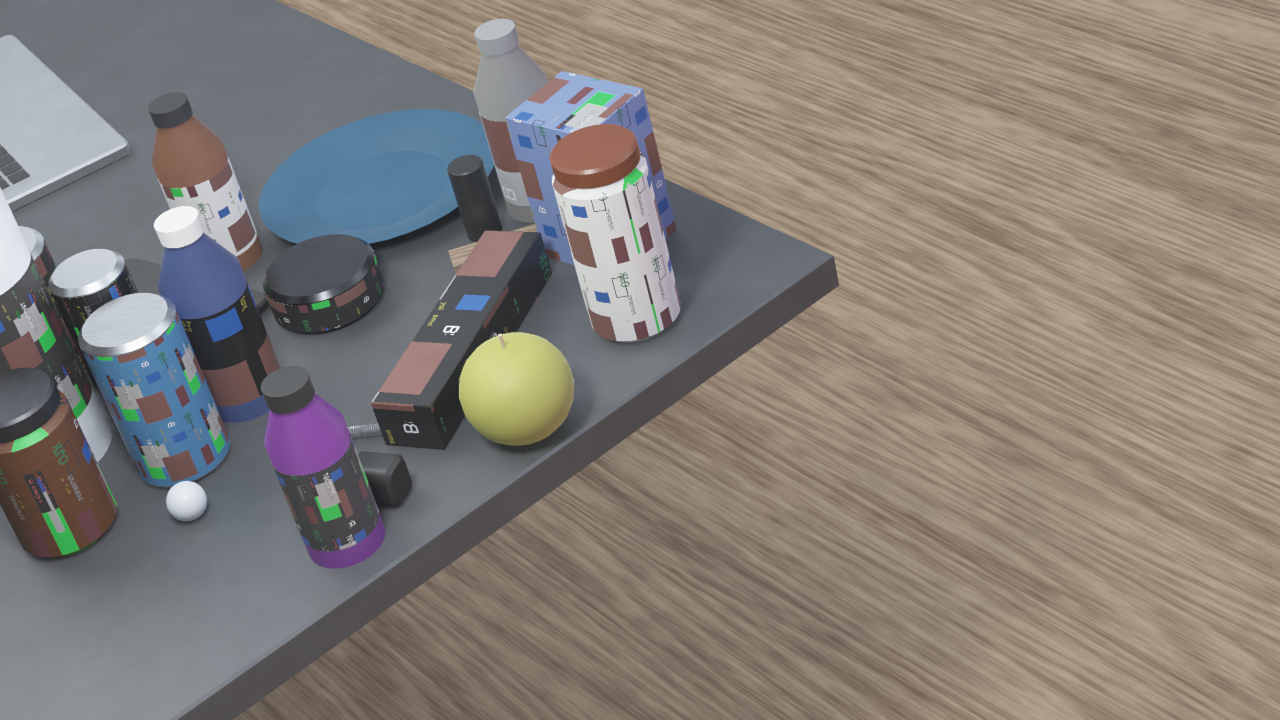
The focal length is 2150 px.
> width of the bottle at (319, 472)?
a. 3 centimetres b. 5 centimetres c. 2 centimetres d. 9 centimetres
b
> Determine the physical width of the jar at (614, 232).
a. 9 centimetres b. 6 centimetres c. 4 centimetres
b
> Which lies at the greater depth: the bottle at (319, 472) or the plate?
a. the bottle b. the plate
b
